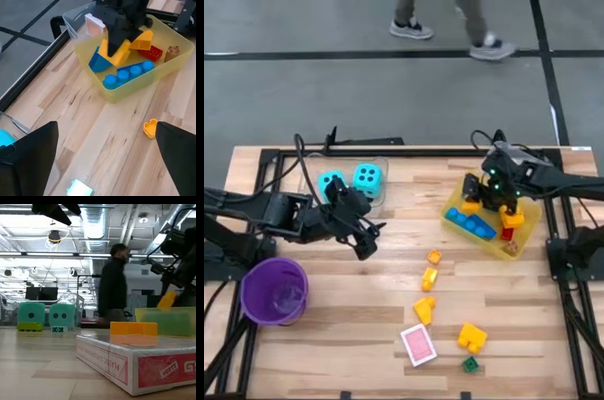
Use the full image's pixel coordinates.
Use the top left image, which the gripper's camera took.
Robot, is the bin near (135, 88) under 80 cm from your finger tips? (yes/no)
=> yes
